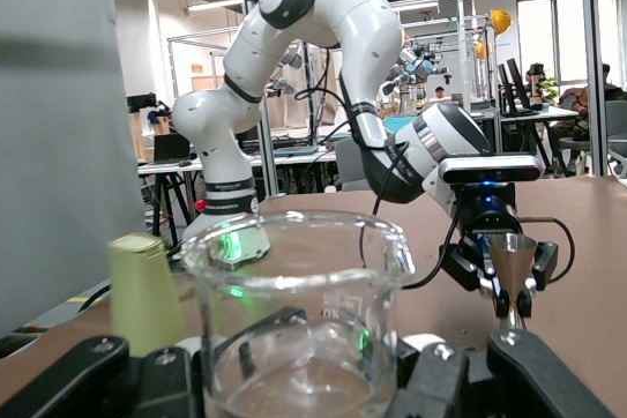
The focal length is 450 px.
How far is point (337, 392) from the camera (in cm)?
8.7
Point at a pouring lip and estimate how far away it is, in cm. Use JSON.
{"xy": [394, 277], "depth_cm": 10.0}
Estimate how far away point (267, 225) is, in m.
0.127
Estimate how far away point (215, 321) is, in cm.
9.2
